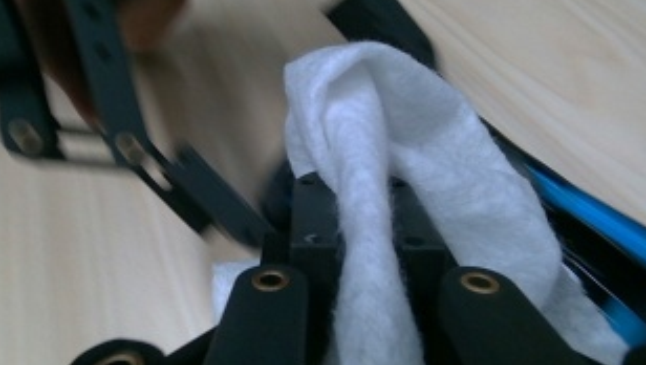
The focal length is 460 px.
In three-dimensional space, how far apart are the spot at (x=198, y=15) and the spot at (x=355, y=215) (metres)? 0.185 meters
Estimate how far from the lens the spot at (x=152, y=19) is. Give it in metres. 0.165 meters
Which one's nearer, the spot at (x=355, y=215) or the spot at (x=103, y=194)? The spot at (x=355, y=215)
What's the distance to the spot at (x=561, y=99) from the camera position (metres)? 0.163 meters
depth from camera for the spot at (x=347, y=91)
Give it in metres. 0.093 meters
please estimate depth for the spot at (x=198, y=15)
Give it in metres. 0.228 meters
Tell me how far into the scene the spot at (x=638, y=57) sits, measured from the camera. Give it in metres. 0.166 meters
Now find how far the spot at (x=347, y=91) is from the spot at (x=152, y=19). Give it in metres. 0.109 meters
